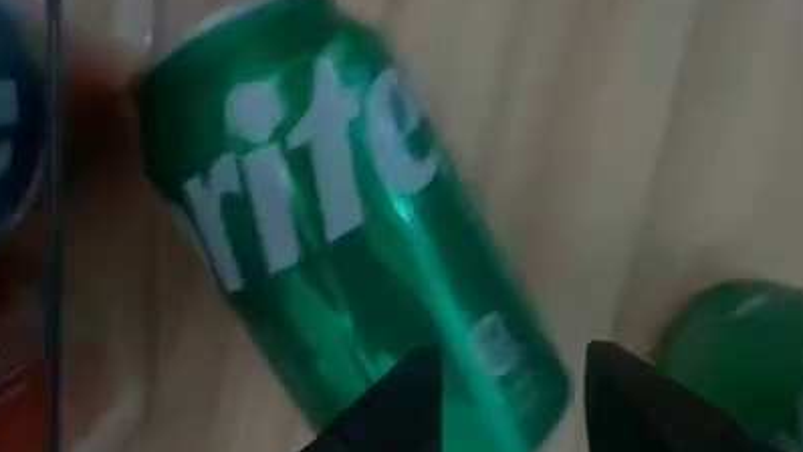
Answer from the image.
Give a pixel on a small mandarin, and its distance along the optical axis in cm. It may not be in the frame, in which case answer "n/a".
n/a
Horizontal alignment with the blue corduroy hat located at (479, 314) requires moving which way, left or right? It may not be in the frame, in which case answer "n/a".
n/a
